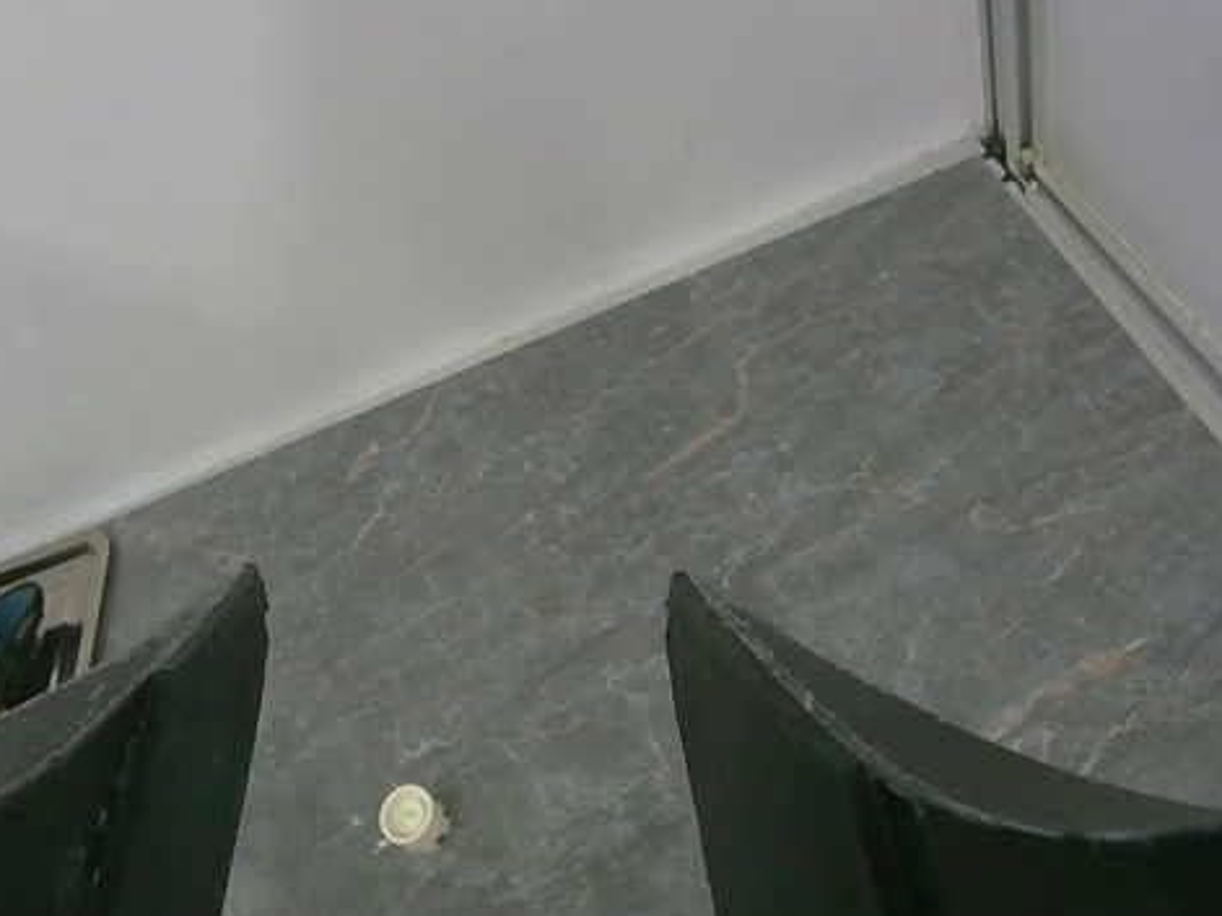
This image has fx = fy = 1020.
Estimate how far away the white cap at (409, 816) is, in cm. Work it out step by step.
Real span ~ 3.7 cm
Edges: (389, 796), (436, 844)
Apparent span = sqrt((436 - 389)**2 + (844 - 796)**2) = 67 px
Distance = focal length * real span / apparent span = 1020 * 3.7 / 67 = 56.3 cm
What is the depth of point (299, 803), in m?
0.626
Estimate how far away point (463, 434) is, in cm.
75.5
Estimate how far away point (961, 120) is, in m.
0.727
